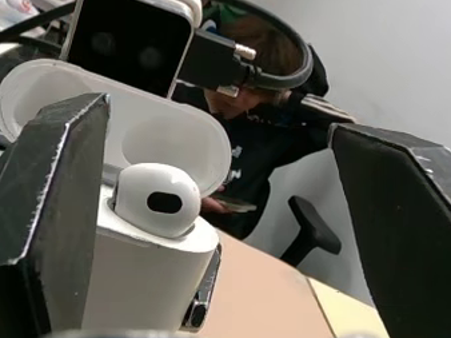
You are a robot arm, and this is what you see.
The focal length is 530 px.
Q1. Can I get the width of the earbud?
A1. 2.3 cm

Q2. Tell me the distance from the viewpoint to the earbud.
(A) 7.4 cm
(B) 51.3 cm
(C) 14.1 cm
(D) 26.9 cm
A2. C

